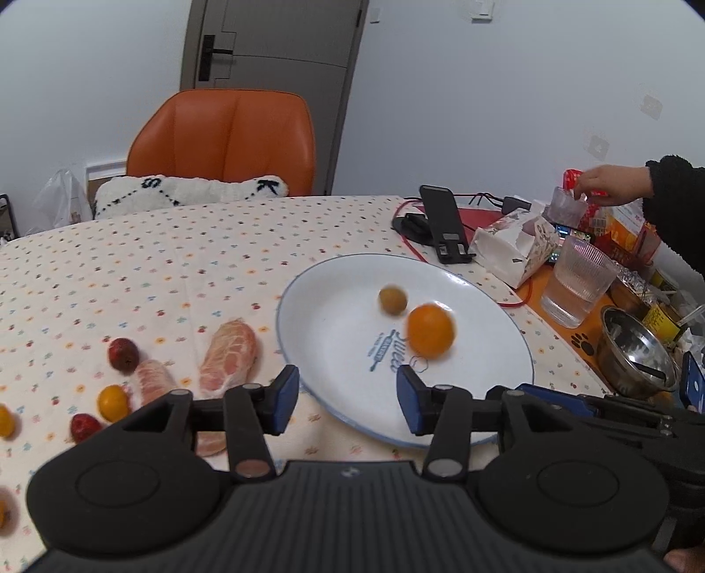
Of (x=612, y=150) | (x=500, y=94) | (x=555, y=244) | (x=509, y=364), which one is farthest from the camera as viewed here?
(x=500, y=94)

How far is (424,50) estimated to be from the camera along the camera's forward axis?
1.048 meters

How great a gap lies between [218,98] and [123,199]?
344 millimetres

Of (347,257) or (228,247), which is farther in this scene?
(228,247)

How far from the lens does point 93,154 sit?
1.126 metres

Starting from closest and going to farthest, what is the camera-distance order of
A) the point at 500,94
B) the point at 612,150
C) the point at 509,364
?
the point at 509,364 → the point at 612,150 → the point at 500,94

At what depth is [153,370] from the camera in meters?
0.199

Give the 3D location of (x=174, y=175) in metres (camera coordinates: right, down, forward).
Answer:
(-0.436, -0.297, 0.696)

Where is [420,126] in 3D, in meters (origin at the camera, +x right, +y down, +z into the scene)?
(0.286, -0.680, 1.188)

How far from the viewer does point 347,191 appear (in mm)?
1763

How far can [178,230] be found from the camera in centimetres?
38.0

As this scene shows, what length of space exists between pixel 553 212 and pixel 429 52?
95.2 cm

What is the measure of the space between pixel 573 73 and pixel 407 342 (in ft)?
3.011

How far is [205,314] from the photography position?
0.270m

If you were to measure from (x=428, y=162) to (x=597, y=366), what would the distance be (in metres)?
1.073

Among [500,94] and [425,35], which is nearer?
[500,94]

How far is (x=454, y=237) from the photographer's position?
0.442 m

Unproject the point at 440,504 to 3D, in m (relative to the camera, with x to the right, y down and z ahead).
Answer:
(0.016, 0.038, 0.049)

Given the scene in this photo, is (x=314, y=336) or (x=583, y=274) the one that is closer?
(x=314, y=336)

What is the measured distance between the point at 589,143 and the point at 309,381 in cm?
91.0

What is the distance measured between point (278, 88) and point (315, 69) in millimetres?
225

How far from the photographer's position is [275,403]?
10.7 cm

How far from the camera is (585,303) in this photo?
348mm
